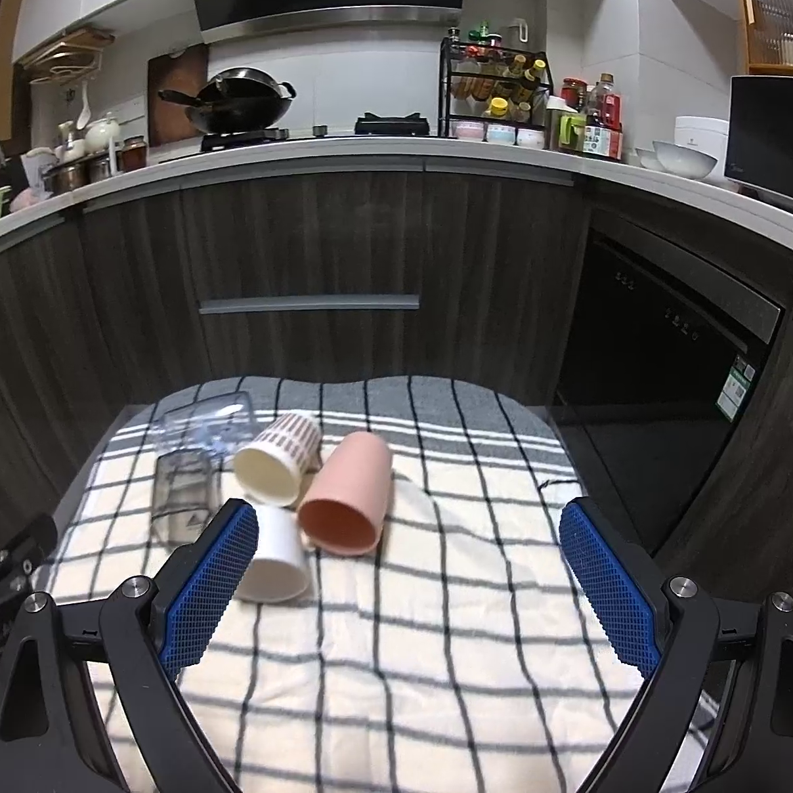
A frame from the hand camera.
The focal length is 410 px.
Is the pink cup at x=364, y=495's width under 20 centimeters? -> Yep
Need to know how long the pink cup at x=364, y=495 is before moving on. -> Taking its longest dimension, the pink cup at x=364, y=495 measures about 12.2 centimeters.
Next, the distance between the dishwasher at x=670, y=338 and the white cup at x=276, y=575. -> From the dishwasher at x=670, y=338 to the white cup at x=276, y=575 it is 67.7 centimeters.
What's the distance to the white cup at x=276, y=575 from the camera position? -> The range from the camera to the white cup at x=276, y=575 is 28.0 centimeters.
